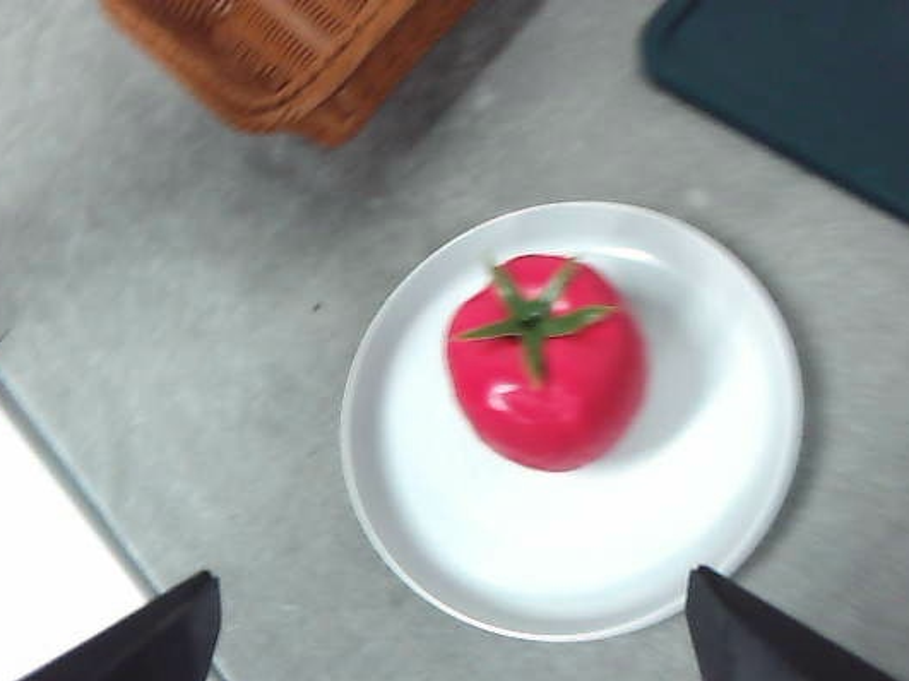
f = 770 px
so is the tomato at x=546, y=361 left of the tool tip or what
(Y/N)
N

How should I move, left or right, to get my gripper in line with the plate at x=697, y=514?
Right

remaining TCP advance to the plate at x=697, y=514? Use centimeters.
15.8 centimeters

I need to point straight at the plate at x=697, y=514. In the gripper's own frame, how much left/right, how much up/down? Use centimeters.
9.3 centimeters right, 7.3 centimeters down

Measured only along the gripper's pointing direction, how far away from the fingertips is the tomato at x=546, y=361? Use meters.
0.160 meters

